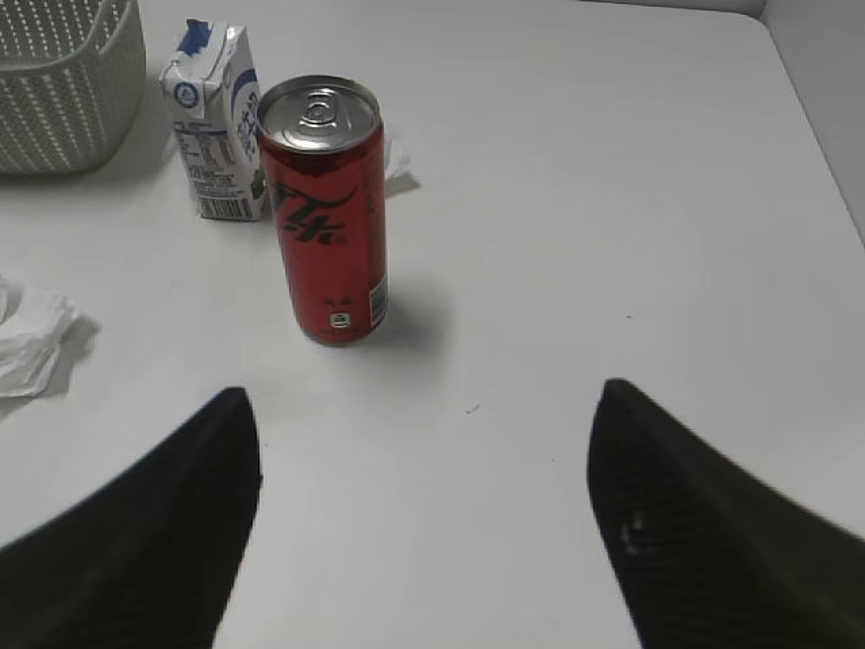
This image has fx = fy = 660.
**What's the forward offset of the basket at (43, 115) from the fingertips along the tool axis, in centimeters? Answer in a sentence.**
It's 30.2 cm.

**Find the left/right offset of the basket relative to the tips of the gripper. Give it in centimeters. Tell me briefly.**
Approximately 21.6 cm to the left.

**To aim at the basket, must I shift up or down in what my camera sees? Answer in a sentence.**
The gripper should go up.

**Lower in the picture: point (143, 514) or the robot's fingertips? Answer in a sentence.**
In the picture, point (143, 514) appears lower than the robot's fingertips.

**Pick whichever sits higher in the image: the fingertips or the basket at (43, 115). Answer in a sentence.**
In the image, the basket at (43, 115) appears higher than the fingertips.

